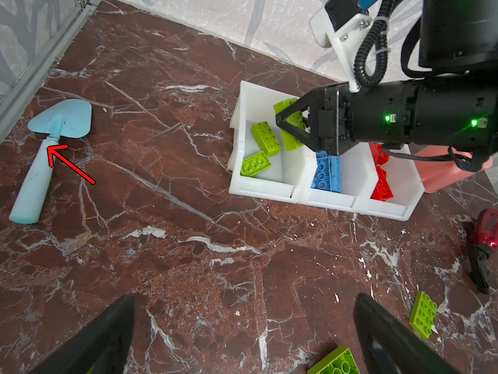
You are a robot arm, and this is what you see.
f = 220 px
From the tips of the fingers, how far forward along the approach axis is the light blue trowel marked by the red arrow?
22.0 cm

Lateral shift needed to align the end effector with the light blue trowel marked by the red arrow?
left by 25.3 cm

